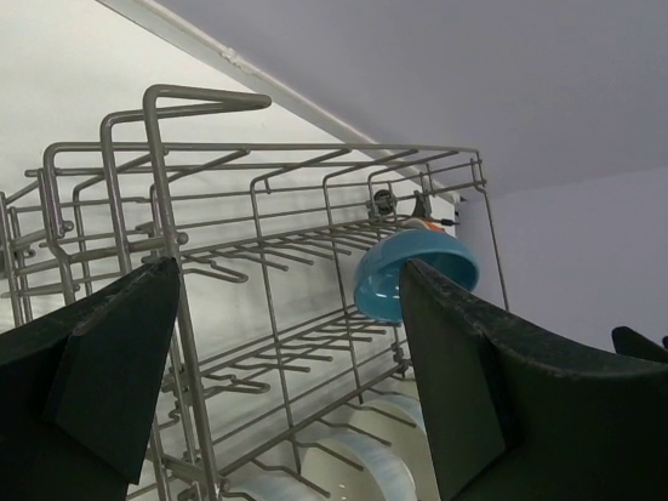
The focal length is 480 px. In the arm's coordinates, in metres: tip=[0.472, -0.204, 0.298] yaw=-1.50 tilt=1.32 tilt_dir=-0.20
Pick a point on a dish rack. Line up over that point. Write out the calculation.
Dish rack: at (212, 249)
Where the gripper would land: (19, 322)
Gap right in the picture ≈ 0.150 m
Gap up in the picture ≈ 0.077 m
Picture right, in the arm's axes = (cos(yaw), sin(yaw)) = (cos(-1.50), sin(-1.50)) = (0.071, -0.997)
Picture up, in the arm's axes = (-sin(yaw), cos(yaw)) = (0.997, 0.071)
Move = gap right × picture right + gap up × picture up = 0.150 × (0.071, -0.997) + 0.077 × (0.997, 0.071) = (0.087, -0.144) m
Target = tip + move = (0.472, -0.204) + (0.087, -0.144) = (0.559, -0.348) m
Length of the move = √(0.087² + (-0.144)²) = 0.168 m
Already lined up (within 0.02 m)? 0.168 ≥ 0.02, so no
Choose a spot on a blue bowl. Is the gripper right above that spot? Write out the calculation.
Blue bowl: at (376, 279)
Where the gripper would land: (19, 322)
Gap right in the picture ≈ 0.248 m
Gap up in the picture ≈ 0.046 m
Picture right, in the arm's axes = (cos(yaw), sin(yaw)) = (cos(-1.50), sin(-1.50)) = (0.071, -0.997)
Picture up, in the arm's axes = (-sin(yaw), cos(yaw)) = (0.997, 0.071)
Move = gap right × picture right + gap up × picture up = 0.248 × (0.071, -0.997) + 0.046 × (0.997, 0.071) = (0.063, -0.244) m
Target = tip + move = (0.472, -0.204) + (0.063, -0.244) = (0.535, -0.448) m
Length of the move = √(0.063² + (-0.244)²) = 0.252 m
Lined up (within 0.02 m)? 0.252 ≥ 0.02, so no
